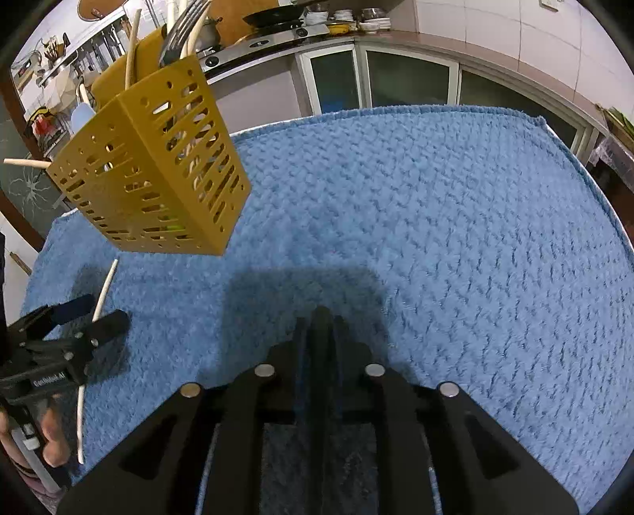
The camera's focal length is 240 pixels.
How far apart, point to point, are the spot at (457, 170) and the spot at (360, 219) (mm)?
I'd say 104 mm.
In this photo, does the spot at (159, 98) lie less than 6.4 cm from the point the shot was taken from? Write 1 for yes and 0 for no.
0
